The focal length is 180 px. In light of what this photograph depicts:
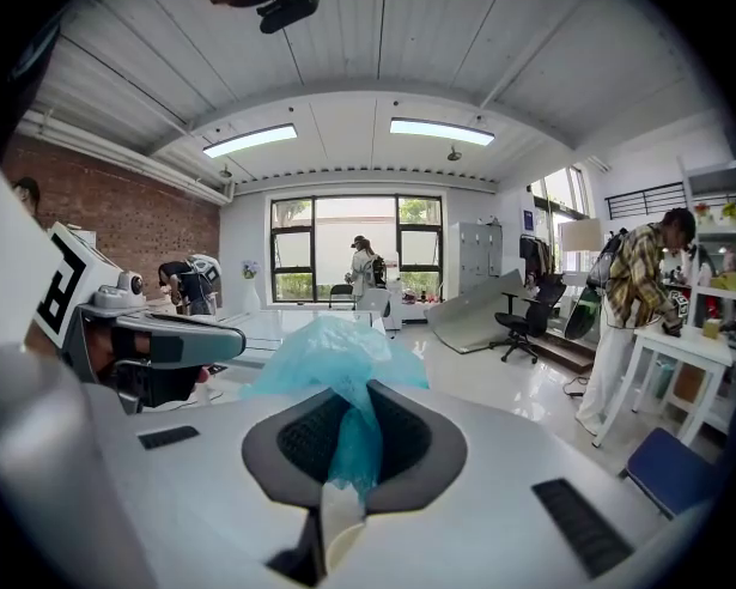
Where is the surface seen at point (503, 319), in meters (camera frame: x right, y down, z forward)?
(1.694, 0.311, 1.973)

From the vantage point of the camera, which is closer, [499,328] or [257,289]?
[499,328]

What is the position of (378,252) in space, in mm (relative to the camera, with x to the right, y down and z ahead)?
(217, -850, 3549)

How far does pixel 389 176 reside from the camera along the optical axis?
295.3 cm

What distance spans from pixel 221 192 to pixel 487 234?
521.0cm

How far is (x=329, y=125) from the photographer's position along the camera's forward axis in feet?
5.692

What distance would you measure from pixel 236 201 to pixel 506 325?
16.744 ft

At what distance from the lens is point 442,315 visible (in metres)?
2.771

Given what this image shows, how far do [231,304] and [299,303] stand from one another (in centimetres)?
153.3

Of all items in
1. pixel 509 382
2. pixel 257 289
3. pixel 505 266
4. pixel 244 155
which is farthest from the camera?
pixel 257 289

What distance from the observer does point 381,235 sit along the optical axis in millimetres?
3512

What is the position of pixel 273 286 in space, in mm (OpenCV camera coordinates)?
(-1988, -161, 3528)

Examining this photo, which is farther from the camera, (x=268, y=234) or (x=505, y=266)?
(x=268, y=234)

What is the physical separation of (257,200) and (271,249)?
1056 mm

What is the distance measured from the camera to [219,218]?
2.971m

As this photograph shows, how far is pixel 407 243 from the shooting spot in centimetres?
357.9

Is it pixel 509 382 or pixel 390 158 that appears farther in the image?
pixel 390 158

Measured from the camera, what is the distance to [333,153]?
2387 millimetres

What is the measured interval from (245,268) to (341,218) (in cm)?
293.4

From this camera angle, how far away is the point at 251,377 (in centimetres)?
63.4

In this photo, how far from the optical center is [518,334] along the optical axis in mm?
1925

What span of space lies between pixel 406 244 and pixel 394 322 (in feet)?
5.306

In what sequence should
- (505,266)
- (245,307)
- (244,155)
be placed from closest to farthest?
1. (245,307)
2. (244,155)
3. (505,266)
